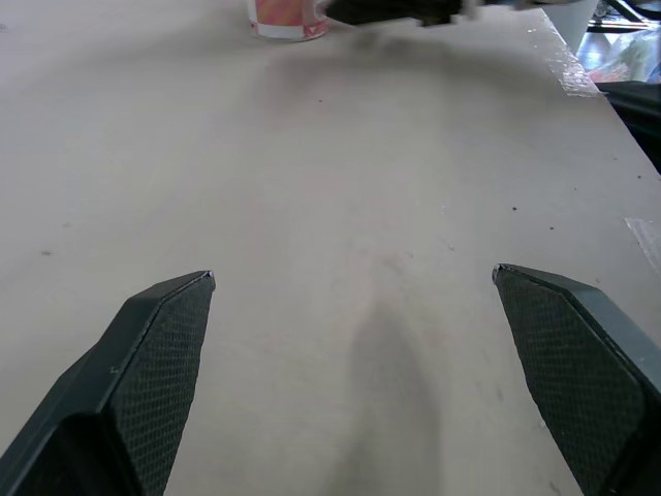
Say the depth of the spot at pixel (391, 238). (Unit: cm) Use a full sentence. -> Relative to the camera, the spot at pixel (391, 238) sits at a depth of 15.9 cm.
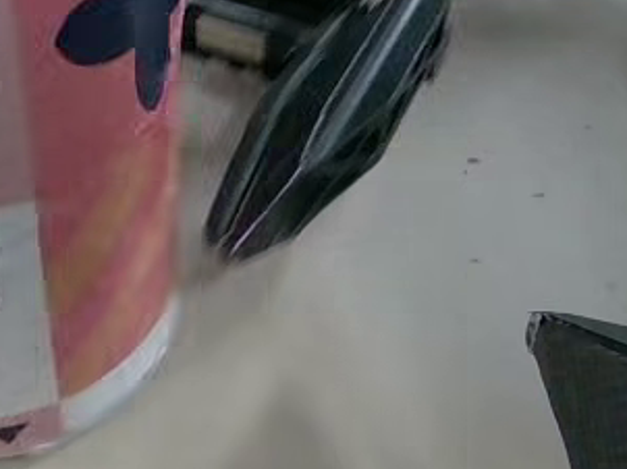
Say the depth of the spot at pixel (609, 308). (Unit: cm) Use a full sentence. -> Relative to the camera, the spot at pixel (609, 308) sits at a depth of 16.7 cm.
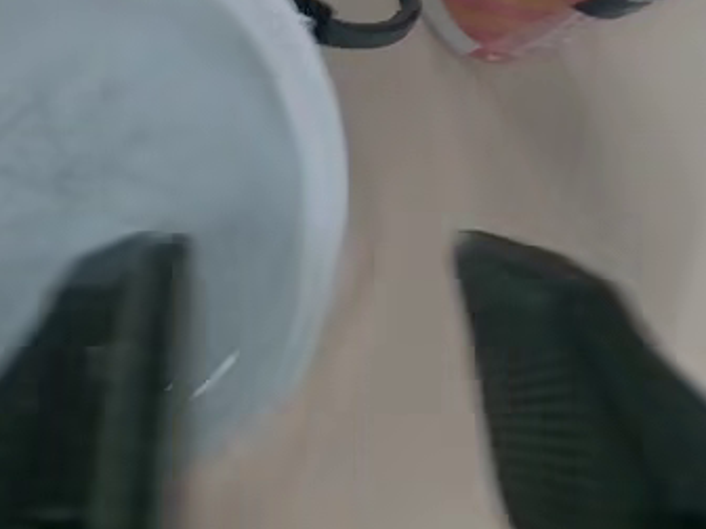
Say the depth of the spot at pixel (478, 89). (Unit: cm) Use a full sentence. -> Relative to the camera, the spot at pixel (478, 89) sits at a depth of 31.5 cm.
